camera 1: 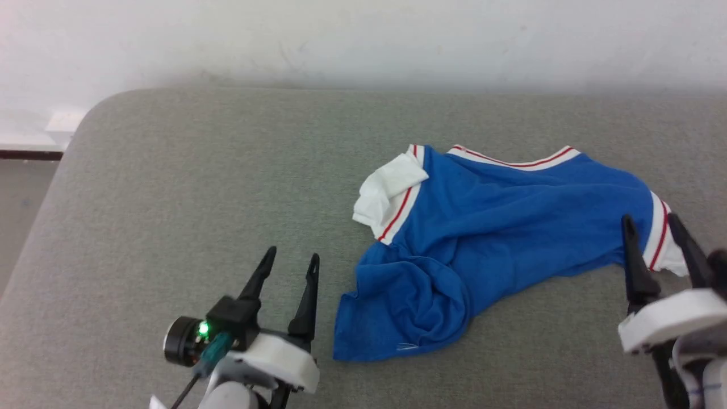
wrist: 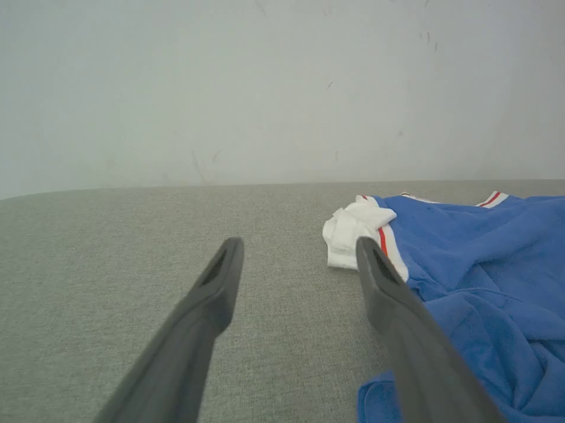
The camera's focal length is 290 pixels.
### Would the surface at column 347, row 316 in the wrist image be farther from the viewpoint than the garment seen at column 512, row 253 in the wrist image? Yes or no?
No.

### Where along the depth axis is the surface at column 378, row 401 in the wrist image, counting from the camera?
153 mm.

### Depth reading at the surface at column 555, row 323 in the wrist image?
166 mm.

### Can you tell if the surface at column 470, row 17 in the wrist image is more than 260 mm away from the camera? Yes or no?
Yes.

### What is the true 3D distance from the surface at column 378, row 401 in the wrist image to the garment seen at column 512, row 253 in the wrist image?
207 mm.

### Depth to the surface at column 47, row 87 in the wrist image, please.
463 mm.

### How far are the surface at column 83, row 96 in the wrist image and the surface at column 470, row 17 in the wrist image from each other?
638 mm.

